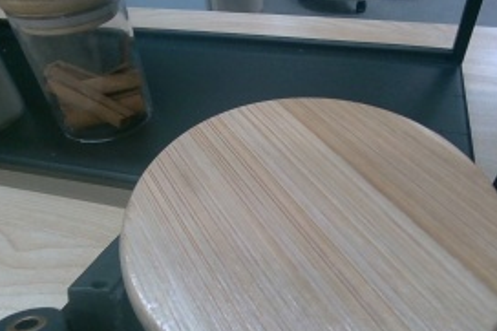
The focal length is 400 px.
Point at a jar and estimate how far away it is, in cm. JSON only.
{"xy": [72, 30], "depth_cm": 20.2}
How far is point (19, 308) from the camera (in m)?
0.184
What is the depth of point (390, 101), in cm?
27.2
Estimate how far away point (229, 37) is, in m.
0.339
